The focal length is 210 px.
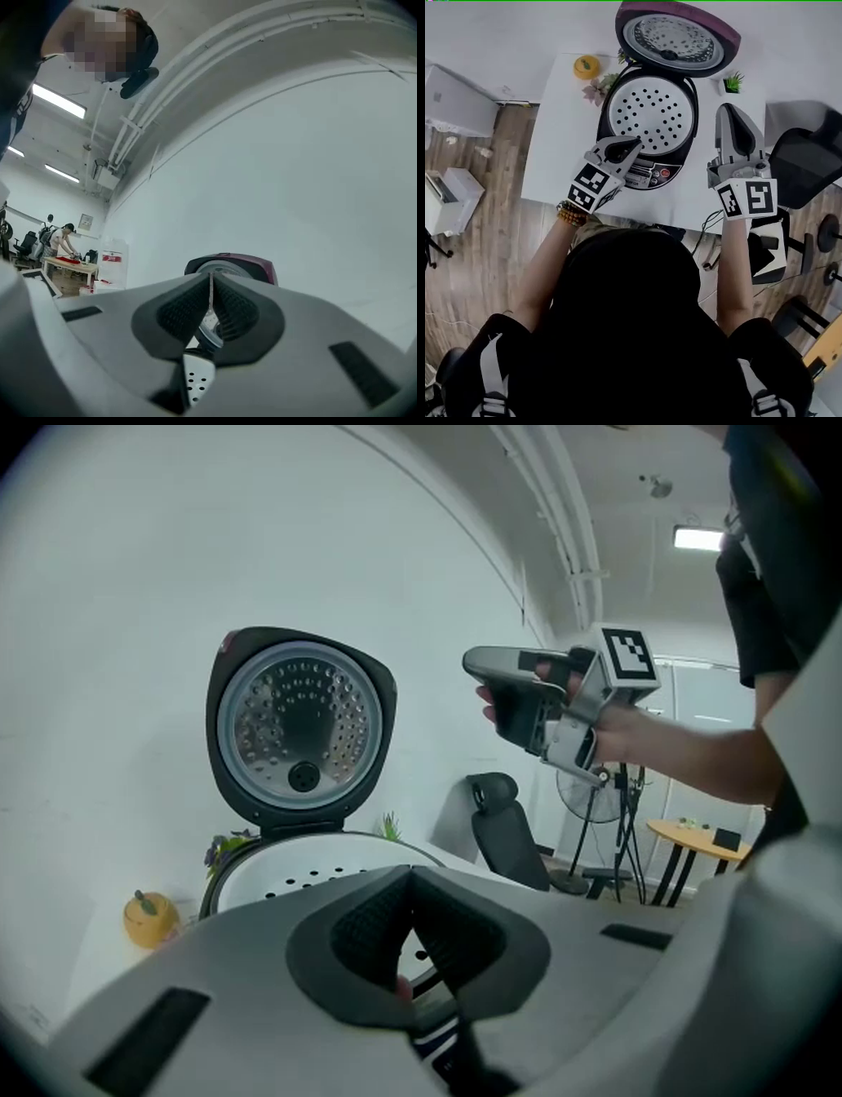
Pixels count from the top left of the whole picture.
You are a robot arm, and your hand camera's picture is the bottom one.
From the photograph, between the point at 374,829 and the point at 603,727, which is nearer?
the point at 603,727

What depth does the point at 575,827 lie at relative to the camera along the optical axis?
216.7 centimetres

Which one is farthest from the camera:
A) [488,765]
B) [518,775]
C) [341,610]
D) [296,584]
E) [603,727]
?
[518,775]

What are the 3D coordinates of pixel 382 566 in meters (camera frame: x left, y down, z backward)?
(0.099, -0.540, -0.465)

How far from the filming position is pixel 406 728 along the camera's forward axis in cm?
62.0

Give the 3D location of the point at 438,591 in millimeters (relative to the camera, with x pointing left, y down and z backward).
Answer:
(-66, -596, -639)

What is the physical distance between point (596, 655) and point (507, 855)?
0.773 m

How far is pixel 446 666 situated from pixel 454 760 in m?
0.351

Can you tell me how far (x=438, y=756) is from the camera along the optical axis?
0.745 meters

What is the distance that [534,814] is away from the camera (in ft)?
7.162

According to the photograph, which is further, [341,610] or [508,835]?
[508,835]

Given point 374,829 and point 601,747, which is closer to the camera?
point 601,747

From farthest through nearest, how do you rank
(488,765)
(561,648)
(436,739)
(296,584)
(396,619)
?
(561,648), (488,765), (436,739), (396,619), (296,584)

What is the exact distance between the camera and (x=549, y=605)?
2.033 meters

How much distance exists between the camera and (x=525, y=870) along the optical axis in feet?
2.556

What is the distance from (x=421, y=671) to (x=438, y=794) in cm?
42.9

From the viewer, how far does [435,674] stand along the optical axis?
2.239 feet

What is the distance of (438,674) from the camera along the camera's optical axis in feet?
2.282

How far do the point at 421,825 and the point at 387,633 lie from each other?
60.8 centimetres

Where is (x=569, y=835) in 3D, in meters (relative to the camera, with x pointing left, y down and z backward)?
(-1.775, 0.879, -2.205)

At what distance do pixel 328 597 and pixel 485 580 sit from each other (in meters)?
0.902

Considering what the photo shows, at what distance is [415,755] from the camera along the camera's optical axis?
0.660m

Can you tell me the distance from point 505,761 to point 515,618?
0.953 metres
